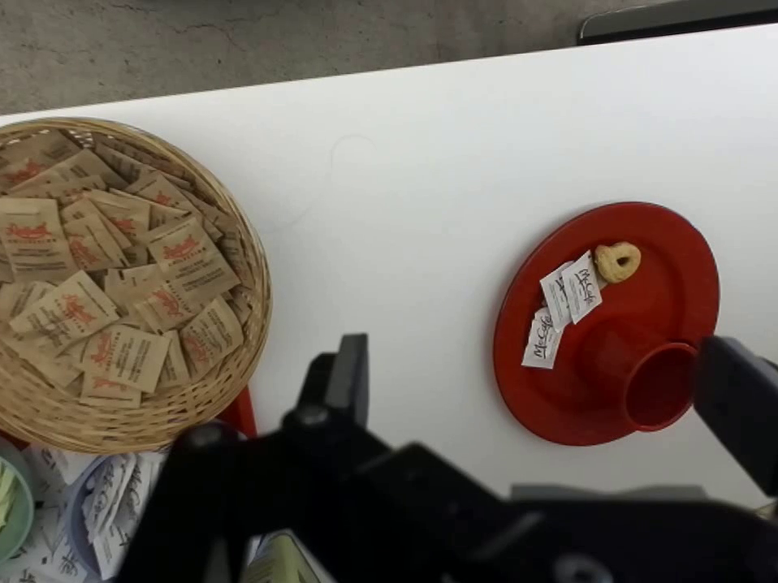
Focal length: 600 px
Which object has the greater depth, the packet at <28, 224> or the red plate at <666, 299>?
The red plate.
Find the depth of the red mug. A rough figure will do.
About 22 inches.
